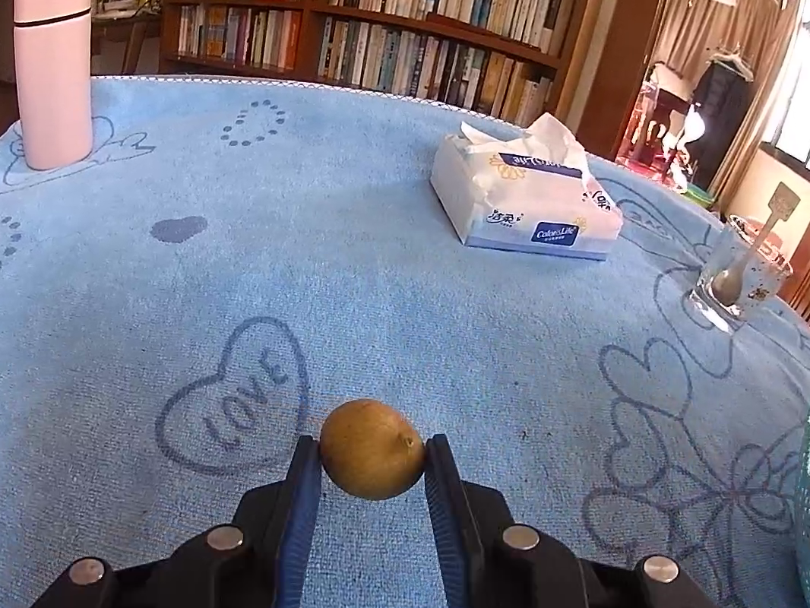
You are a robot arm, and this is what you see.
If you traced a finger across the picture starting from its left side, would it hit the tissue pack at (505, 193) after the small brownish-yellow round fruit at (370, 447)? Return JSON.
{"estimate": "yes"}
Shifting the small brownish-yellow round fruit at (370, 447) which way, left or right in the camera view, would widen the horizontal gap between it and the pink flask at (49, 4)? Return JSON.
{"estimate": "right"}
If a laser pointer's dot moved from the pink flask at (49, 4) to the tissue pack at (505, 193) on a screen displaying this picture, would it travel right or left? Return JSON.
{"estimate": "right"}
If this photo were rotated 180 degrees, would the bookshelf at (552, 63) end up right of centre? Return JSON.
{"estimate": "no"}
If this picture were rotated 90 degrees clockwise, which of the pink flask at (49, 4) or the tissue pack at (505, 193) would be further left? Return JSON.
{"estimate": "the tissue pack"}
